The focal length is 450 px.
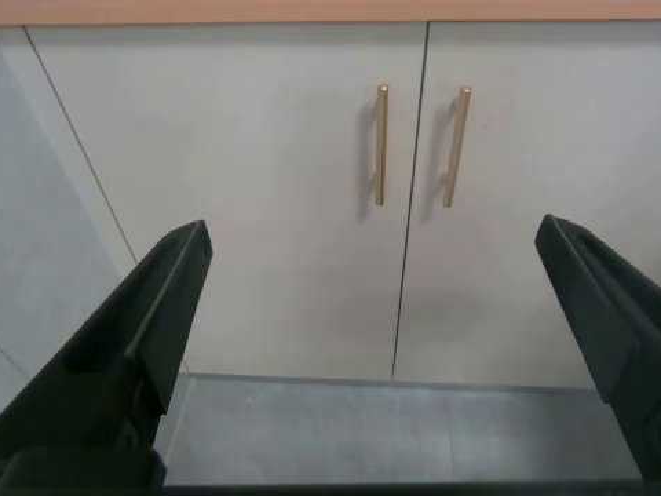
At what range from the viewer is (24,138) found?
0.48m

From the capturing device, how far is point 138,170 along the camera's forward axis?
527 mm

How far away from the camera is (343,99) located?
1.459ft

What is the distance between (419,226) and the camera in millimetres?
554

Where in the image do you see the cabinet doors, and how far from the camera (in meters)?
(317, 207), 0.545 meters

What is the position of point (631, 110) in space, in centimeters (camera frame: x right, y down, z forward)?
(29.6, -13.5, 42.6)

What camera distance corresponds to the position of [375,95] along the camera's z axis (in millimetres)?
439

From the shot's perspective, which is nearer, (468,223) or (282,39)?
(282,39)

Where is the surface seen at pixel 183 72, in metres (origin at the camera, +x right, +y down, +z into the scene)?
(-0.144, -0.172, 0.439)

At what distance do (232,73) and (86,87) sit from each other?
0.514 ft

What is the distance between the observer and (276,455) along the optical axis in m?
0.84

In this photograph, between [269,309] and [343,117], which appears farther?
[269,309]

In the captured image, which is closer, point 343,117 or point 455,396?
point 343,117

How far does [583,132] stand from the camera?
447 mm

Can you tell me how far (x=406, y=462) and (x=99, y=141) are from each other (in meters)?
0.73

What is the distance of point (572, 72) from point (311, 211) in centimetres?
31.0

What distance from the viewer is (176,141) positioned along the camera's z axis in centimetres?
49.4

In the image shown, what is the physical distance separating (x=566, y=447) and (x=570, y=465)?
0.104 feet
